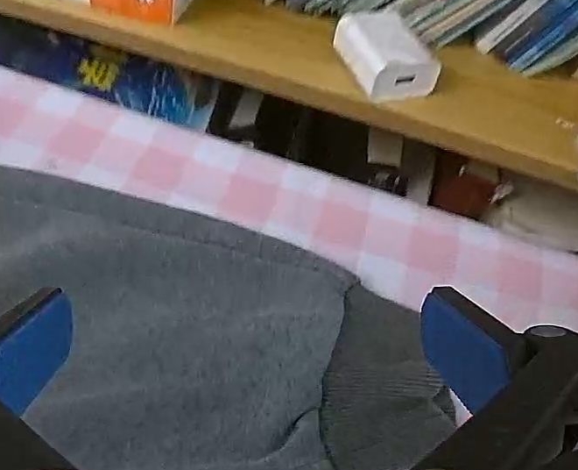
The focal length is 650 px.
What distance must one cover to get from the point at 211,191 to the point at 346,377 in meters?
0.128

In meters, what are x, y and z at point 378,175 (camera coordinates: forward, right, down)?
(0.487, 0.067, -0.043)

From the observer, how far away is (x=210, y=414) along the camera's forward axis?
256 millimetres

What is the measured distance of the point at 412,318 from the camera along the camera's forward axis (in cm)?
30.4

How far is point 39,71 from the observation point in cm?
44.7

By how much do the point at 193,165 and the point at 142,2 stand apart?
101 millimetres

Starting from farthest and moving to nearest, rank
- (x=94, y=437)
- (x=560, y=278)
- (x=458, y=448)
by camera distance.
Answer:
1. (x=560, y=278)
2. (x=94, y=437)
3. (x=458, y=448)

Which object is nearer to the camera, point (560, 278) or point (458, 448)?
point (458, 448)

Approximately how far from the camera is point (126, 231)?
0.988 feet

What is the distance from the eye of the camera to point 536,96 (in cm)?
38.0

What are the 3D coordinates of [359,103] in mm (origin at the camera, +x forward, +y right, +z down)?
(354, 39, -72)

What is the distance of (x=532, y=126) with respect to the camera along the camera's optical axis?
1.189 feet

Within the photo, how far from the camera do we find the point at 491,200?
475mm

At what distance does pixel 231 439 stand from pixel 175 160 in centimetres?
16.5

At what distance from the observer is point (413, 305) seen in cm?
32.2

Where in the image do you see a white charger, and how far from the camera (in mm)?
(389, 64), 334 mm

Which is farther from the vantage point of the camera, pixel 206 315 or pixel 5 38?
pixel 5 38

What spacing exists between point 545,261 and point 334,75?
0.159 m
